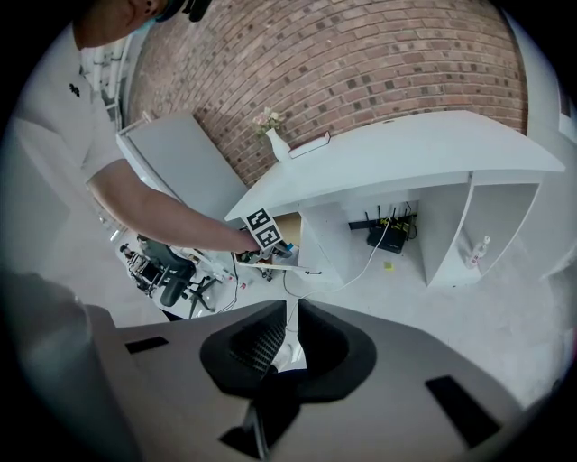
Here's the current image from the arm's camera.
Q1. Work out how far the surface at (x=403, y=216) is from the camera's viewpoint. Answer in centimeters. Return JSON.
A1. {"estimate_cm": 83.7}

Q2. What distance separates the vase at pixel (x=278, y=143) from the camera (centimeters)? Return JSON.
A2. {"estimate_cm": 78.6}

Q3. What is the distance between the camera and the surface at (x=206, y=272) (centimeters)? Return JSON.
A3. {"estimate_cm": 194.9}

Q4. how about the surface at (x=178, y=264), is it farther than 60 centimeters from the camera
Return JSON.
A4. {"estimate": true}

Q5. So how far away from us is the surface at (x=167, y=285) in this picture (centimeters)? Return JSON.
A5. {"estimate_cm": 123.4}

